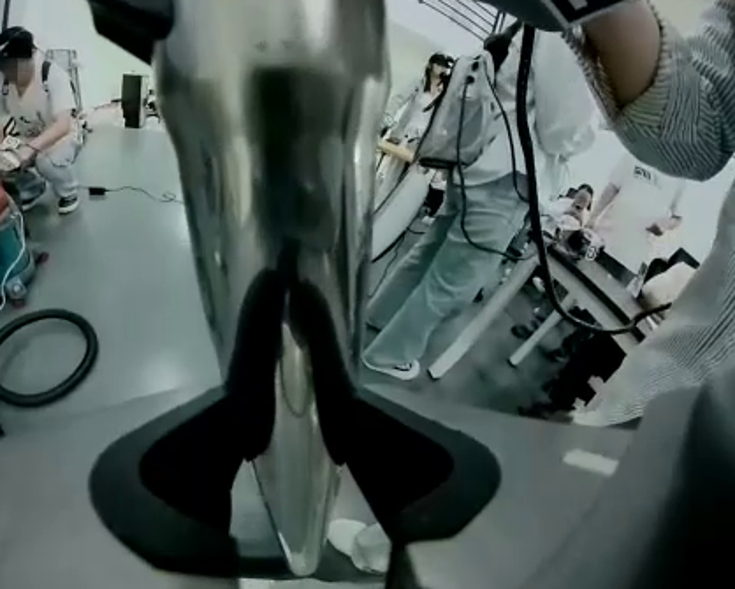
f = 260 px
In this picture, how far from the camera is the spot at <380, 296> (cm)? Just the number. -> 132.6
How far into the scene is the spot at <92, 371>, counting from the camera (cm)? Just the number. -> 58.6
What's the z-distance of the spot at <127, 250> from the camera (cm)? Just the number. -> 100.2
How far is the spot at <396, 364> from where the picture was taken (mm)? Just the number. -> 1172
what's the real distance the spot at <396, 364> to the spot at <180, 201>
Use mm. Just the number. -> 1810
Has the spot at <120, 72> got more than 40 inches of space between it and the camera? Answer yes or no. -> yes
